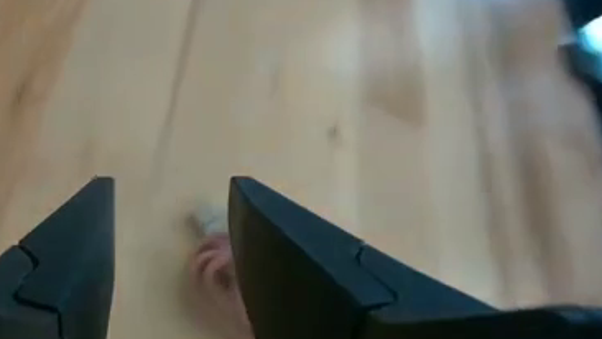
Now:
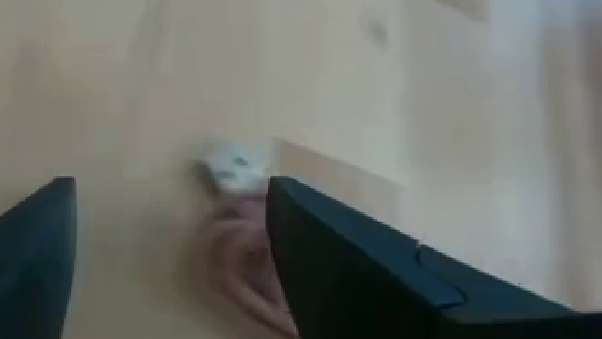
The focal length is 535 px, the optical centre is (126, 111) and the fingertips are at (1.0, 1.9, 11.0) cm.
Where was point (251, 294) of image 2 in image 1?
[225, 310]
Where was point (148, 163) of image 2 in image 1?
[156, 216]
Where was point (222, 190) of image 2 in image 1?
[206, 232]
